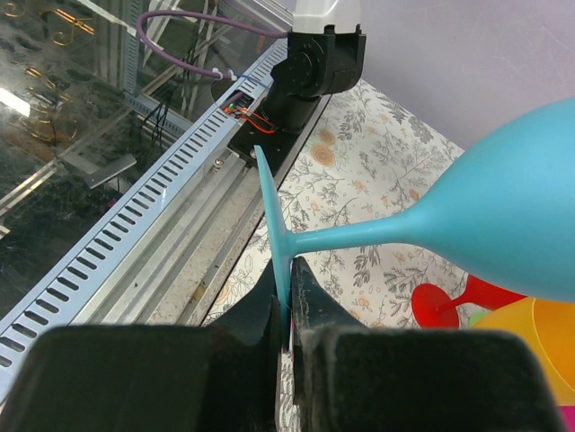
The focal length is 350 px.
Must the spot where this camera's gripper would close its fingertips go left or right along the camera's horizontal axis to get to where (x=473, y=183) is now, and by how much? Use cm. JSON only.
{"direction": "right", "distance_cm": 6.2}

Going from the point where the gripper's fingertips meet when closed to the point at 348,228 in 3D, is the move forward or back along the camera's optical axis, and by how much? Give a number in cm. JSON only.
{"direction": "back", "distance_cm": 1.8}

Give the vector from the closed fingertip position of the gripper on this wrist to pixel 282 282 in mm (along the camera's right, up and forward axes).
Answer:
(-2, 0, -41)

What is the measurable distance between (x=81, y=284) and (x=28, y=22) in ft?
1.082

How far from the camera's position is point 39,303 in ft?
0.897

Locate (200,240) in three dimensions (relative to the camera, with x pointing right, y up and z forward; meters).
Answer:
(-0.092, -0.021, 0.359)

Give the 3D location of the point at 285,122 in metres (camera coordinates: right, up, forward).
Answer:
(-0.007, 0.129, 0.469)

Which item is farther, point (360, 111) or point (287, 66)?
point (360, 111)

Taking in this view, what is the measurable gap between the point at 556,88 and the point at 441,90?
0.619 feet

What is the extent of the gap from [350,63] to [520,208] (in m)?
0.334

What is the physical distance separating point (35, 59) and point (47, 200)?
0.182m

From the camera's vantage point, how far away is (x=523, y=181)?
108 mm

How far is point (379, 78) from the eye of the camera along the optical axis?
0.709 metres

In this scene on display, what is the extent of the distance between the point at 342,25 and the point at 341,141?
0.194m

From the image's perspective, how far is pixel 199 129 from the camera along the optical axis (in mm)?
433

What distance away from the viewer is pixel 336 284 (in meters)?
0.402

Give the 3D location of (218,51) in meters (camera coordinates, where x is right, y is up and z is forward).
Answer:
(-0.108, 0.253, 0.526)

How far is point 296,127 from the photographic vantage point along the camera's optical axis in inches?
18.82

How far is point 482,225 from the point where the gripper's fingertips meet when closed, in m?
0.074

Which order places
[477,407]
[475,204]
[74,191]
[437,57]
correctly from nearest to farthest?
[477,407] → [475,204] → [74,191] → [437,57]

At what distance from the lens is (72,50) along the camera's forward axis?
41.0 cm

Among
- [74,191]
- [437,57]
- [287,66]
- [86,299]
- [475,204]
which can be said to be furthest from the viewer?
[437,57]

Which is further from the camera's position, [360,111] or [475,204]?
[360,111]

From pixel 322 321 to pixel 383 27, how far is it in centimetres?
69.8

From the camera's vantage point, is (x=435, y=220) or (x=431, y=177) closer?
(x=435, y=220)

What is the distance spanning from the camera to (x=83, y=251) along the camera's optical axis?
0.306 metres

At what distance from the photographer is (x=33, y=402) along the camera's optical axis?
0.099 ft
